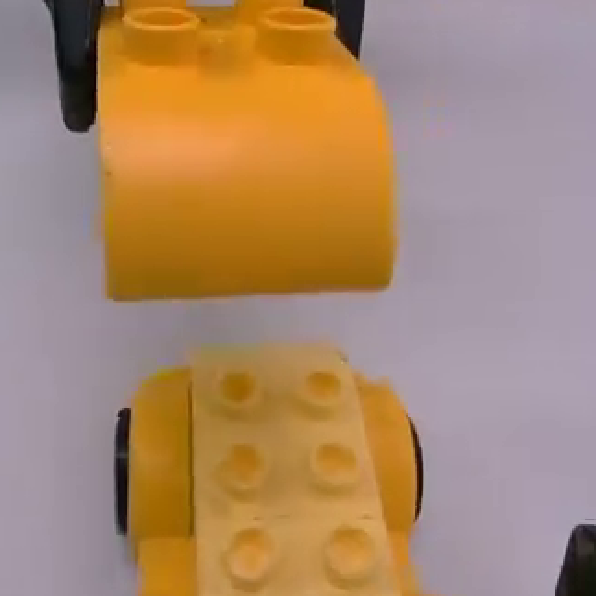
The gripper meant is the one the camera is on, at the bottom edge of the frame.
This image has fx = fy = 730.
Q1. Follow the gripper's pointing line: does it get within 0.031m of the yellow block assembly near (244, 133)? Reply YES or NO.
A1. NO

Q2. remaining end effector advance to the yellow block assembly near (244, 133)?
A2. Approx. 0.6cm.

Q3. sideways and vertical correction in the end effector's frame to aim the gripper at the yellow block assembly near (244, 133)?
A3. Right 0.4cm and up 5.6cm.

